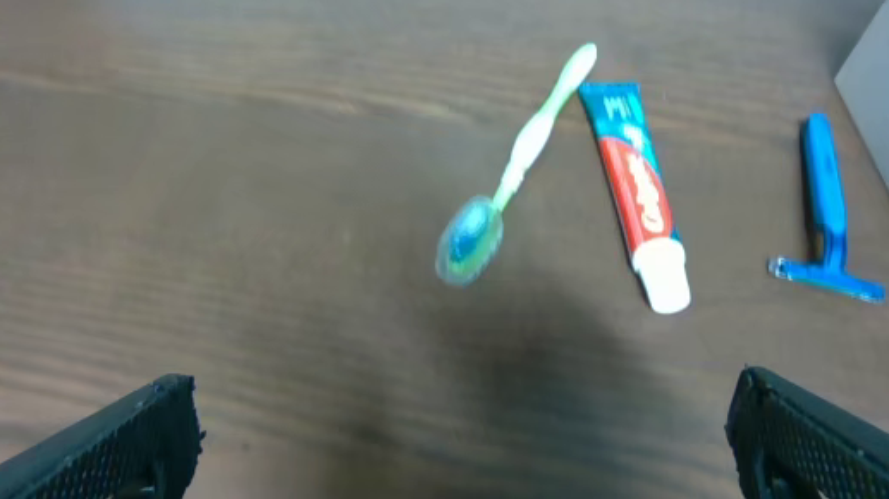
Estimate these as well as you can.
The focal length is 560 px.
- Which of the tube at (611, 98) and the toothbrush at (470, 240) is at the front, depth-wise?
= toothbrush
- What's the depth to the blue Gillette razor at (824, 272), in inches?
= 9.3
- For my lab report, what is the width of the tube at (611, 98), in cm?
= 2.3
